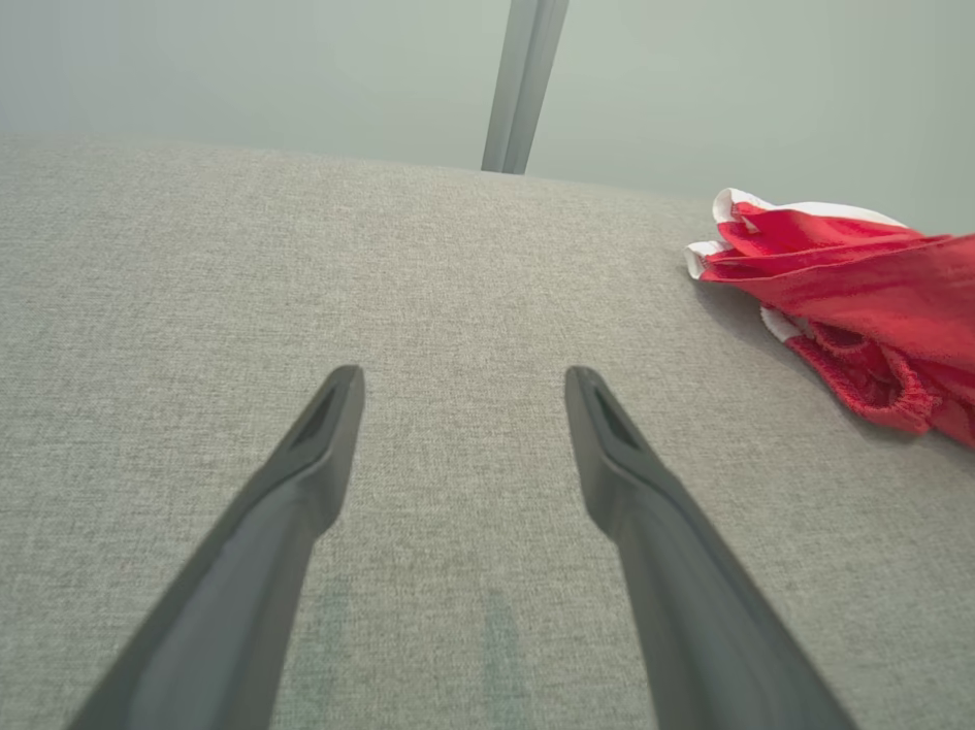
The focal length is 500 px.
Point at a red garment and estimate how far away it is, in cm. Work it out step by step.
Position in the image: (937, 349)
Edge pixels: (881, 423), (933, 236)
Size in pixels = sqrt((933 - 881)**2 + (423 - 236)**2) = 194 px
Physical size ~ 8.1 cm
Distance = focal length * physical size / size in pixels = 500 * 8.1 / 194 = 20.9 cm
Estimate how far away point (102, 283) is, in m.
0.223
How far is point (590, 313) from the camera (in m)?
0.257
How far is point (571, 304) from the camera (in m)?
0.260
